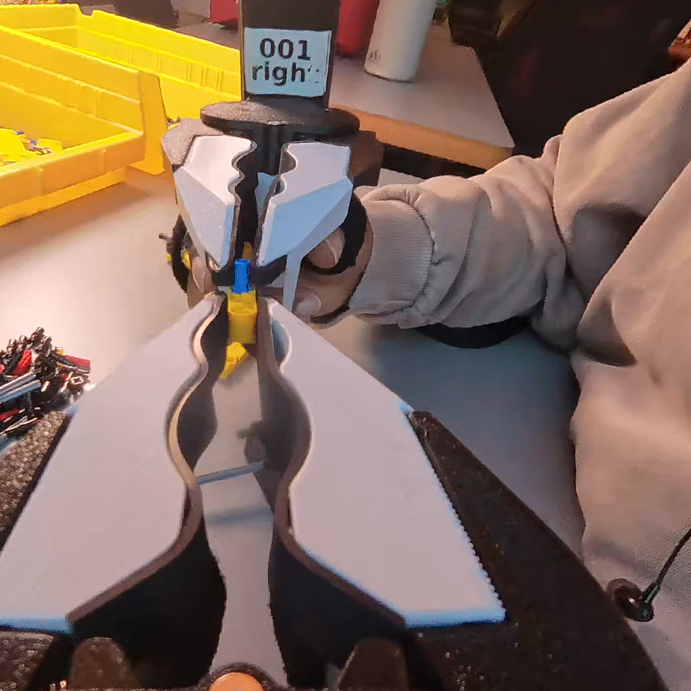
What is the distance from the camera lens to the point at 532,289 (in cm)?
42.7

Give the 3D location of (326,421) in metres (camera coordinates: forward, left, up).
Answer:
(0.096, 0.004, -0.014)

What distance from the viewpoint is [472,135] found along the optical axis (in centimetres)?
75.3

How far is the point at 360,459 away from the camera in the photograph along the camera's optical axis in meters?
0.088

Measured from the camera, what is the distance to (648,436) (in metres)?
0.279

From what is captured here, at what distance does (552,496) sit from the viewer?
333 mm

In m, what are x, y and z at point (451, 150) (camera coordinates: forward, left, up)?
(0.748, -0.125, 0.252)

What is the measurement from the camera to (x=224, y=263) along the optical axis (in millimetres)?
146

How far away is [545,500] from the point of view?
328 millimetres

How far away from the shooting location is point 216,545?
23.7cm

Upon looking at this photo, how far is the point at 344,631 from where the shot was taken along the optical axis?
0.069 meters

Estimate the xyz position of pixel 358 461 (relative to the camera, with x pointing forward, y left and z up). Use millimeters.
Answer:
(87, -1, -19)
